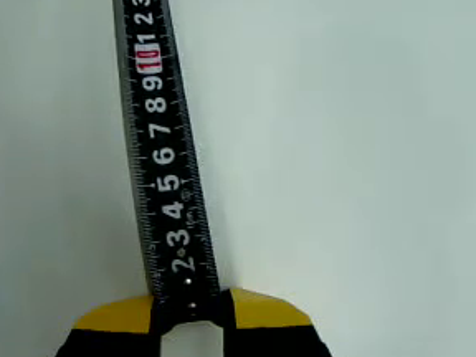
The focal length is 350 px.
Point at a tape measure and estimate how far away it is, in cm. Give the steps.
Pixel: (162, 159)
Opposite edges: (125, 109), (184, 99)
Size in pixels = sqrt((184 - 125)**2 + (109 - 99)**2) = 60 px
Real size ~ 2.1 cm
Distance = focal length * real size / size in pixels = 350 * 2.1 / 60 = 12.2 cm
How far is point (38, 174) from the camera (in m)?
0.138
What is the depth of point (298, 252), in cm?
12.9
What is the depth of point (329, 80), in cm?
14.7
